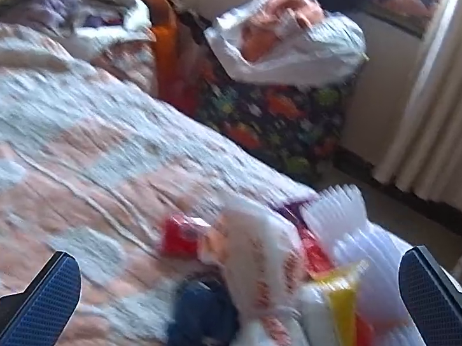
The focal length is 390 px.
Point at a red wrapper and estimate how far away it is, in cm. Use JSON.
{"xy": [179, 232], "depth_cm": 29.2}
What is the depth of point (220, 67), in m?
1.25
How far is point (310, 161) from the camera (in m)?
1.29
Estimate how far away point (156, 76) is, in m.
1.55
